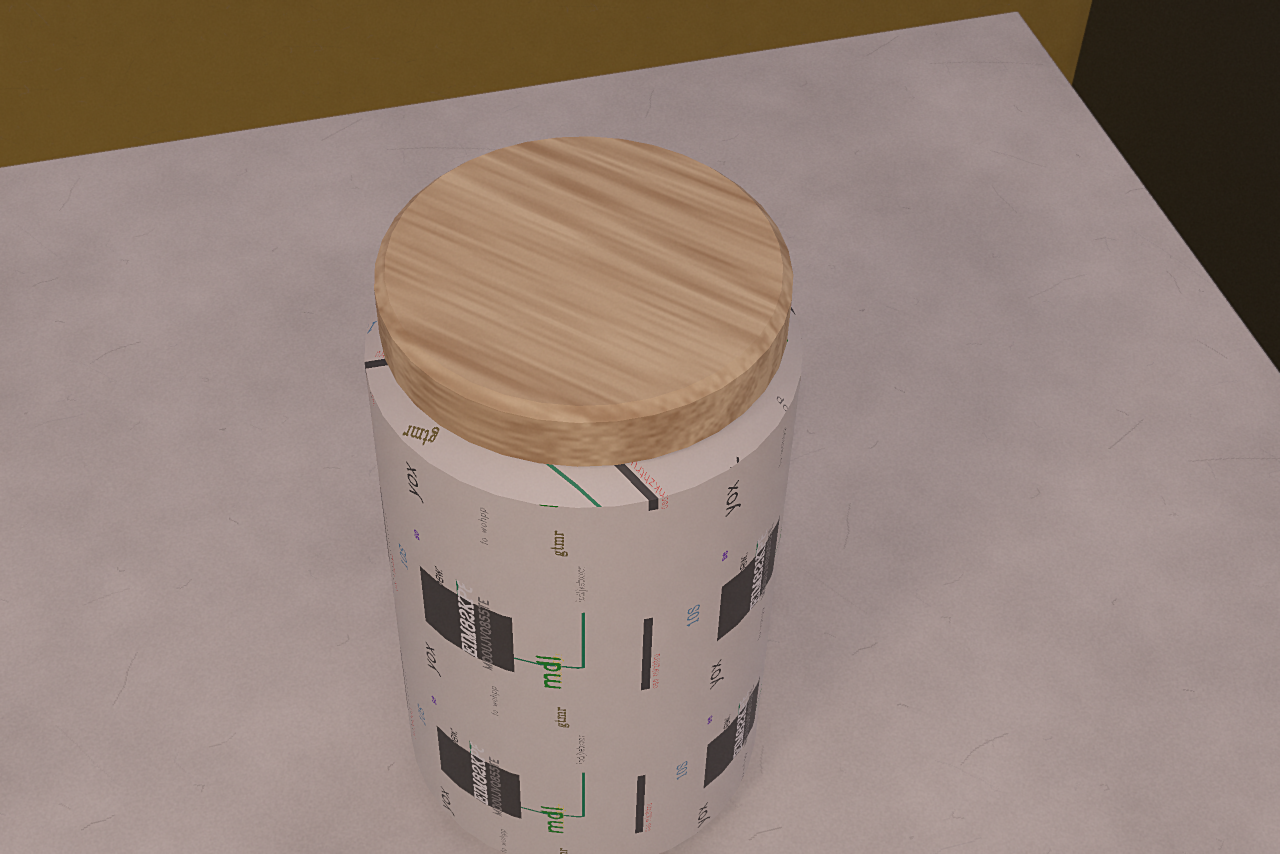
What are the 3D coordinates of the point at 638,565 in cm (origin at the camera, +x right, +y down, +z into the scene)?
(0.0, 2.5, 32.8)

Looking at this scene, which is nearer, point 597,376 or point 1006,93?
point 597,376

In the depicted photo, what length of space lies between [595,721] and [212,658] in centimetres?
12.9

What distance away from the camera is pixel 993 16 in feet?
2.108

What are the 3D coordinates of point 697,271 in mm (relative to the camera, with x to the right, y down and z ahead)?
(10, -28, 326)

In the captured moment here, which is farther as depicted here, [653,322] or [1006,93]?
[1006,93]

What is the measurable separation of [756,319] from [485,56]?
1.695 m

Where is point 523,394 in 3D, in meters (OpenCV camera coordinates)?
(-0.019, -0.005, 0.304)

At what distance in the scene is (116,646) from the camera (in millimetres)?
451

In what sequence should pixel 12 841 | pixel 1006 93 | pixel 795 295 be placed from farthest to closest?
pixel 1006 93 → pixel 795 295 → pixel 12 841

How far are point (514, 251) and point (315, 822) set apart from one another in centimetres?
16.1

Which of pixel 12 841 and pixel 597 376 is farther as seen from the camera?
pixel 12 841

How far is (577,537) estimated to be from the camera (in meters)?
0.320

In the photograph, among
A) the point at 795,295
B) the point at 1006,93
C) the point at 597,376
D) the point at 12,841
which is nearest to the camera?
the point at 597,376

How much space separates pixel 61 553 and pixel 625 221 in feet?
0.695

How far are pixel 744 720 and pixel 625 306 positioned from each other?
0.120m

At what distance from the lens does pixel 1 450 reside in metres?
0.494

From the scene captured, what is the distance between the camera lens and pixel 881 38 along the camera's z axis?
632 millimetres

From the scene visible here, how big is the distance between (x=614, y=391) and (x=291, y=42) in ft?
5.749

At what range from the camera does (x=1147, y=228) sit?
0.567 meters

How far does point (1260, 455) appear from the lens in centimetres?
50.3

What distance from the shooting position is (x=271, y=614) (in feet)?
1.505

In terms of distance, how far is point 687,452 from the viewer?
0.318m
